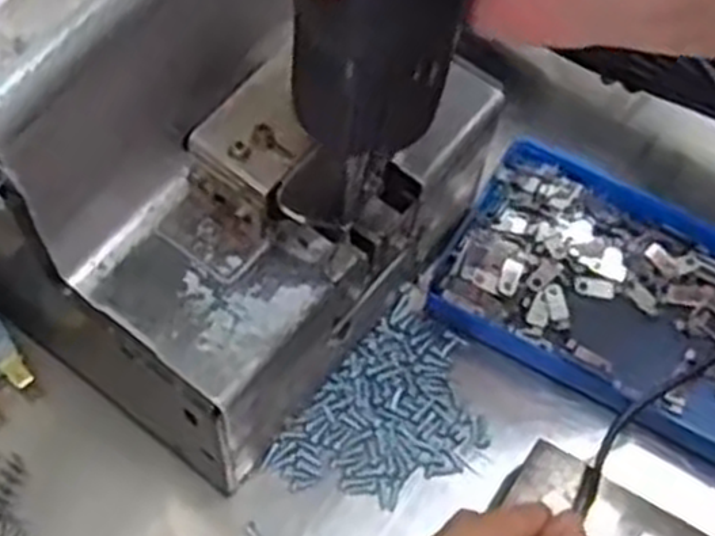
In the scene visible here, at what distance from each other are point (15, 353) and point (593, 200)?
0.200 meters

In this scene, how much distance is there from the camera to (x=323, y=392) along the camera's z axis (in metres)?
0.325

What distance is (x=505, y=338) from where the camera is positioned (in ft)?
1.096

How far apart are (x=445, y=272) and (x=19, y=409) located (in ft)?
0.491

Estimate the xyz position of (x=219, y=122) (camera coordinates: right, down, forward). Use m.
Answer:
(-0.034, -0.035, 0.245)

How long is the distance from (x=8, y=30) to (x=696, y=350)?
0.236m

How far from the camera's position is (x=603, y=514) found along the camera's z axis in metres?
0.288

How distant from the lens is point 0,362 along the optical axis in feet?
1.034

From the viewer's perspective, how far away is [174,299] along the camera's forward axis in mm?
253

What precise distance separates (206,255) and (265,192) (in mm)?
27

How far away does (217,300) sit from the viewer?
0.830 feet

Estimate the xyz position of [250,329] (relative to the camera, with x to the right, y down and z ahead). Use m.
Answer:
(-0.027, 0.015, 0.250)

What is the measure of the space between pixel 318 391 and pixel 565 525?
0.305ft

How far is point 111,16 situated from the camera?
214 millimetres

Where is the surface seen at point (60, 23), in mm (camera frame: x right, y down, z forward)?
(-62, -51, 209)

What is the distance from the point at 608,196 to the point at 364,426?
11.6 centimetres

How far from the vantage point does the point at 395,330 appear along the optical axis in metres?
0.337

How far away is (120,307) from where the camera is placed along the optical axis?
0.250 metres
